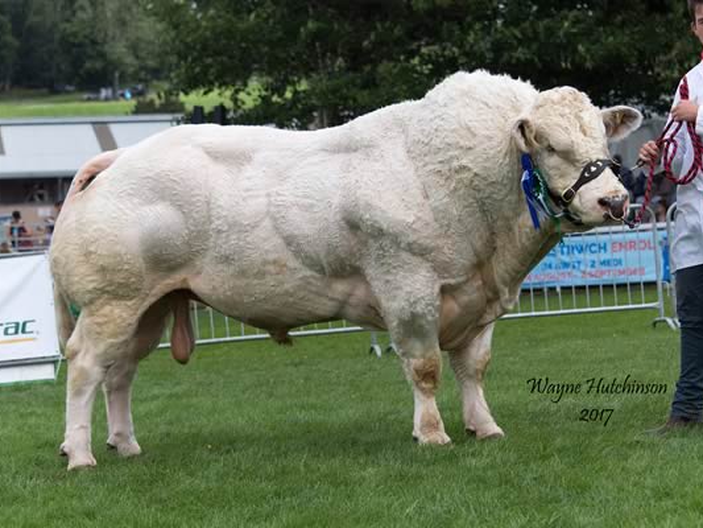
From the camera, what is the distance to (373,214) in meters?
6.94

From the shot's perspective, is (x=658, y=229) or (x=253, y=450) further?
(x=658, y=229)

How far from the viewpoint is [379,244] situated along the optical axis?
274 inches

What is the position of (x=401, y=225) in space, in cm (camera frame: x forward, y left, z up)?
(690, -29, 23)

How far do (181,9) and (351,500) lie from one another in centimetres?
1754

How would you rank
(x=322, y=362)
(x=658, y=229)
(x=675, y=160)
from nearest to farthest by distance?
(x=675, y=160) < (x=322, y=362) < (x=658, y=229)

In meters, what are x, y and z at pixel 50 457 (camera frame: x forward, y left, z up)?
(7.82, 1.96, -1.26)

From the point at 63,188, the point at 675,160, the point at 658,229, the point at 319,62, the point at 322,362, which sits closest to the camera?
the point at 675,160

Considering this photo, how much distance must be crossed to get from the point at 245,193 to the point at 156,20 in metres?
16.9

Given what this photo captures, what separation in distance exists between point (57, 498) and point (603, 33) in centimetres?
1478

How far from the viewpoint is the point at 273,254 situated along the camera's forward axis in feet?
23.7

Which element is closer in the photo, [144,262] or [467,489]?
[467,489]

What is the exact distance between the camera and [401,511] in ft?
18.3

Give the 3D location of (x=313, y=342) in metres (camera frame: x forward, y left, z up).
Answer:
(15.16, 0.49, -1.00)

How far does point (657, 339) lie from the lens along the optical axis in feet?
41.3

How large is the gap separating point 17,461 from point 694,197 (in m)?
4.54

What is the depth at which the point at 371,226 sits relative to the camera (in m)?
6.95

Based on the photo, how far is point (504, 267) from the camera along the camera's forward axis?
7052 mm

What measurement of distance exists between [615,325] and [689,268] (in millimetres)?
7551

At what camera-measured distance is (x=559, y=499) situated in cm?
564

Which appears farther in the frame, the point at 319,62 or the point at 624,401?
the point at 319,62

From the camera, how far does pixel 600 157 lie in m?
6.53

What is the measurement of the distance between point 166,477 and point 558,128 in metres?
2.94
